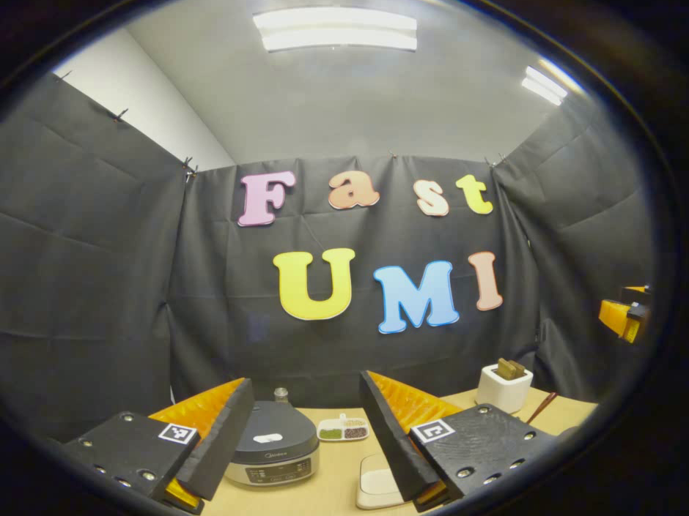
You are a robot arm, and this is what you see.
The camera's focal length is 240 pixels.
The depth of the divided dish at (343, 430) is 54.7 centimetres.
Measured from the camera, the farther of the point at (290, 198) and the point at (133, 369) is the point at (290, 198).
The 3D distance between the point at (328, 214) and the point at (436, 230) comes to 55.8 centimetres.
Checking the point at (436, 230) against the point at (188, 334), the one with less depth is the point at (188, 334).
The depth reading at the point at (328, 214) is 113.6 centimetres.
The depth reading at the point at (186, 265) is 98.4 centimetres.
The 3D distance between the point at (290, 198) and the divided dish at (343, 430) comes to 119.2 centimetres.
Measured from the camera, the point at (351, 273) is 102.6 centimetres away.
